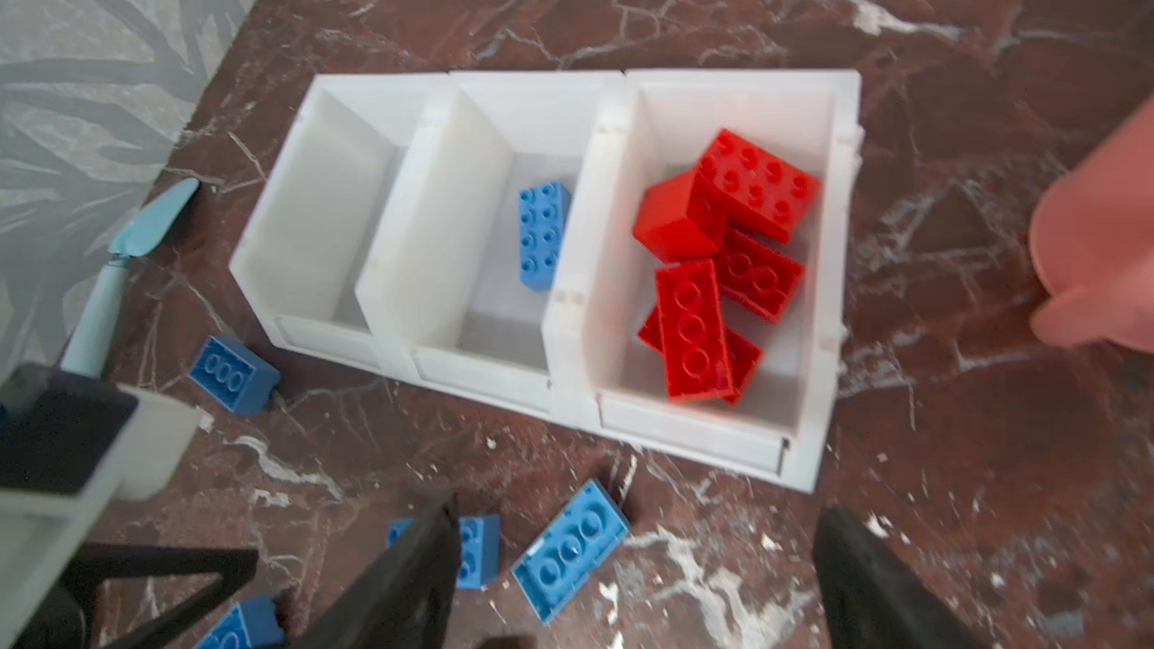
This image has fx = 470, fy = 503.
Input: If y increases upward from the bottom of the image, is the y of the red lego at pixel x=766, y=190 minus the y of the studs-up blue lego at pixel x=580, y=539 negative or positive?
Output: Positive.
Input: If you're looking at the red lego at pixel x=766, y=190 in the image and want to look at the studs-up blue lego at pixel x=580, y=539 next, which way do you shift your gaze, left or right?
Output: Left.
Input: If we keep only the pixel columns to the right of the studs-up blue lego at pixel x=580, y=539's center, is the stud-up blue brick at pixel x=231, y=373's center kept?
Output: No.
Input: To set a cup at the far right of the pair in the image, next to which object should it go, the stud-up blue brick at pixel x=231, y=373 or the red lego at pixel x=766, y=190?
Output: The red lego.
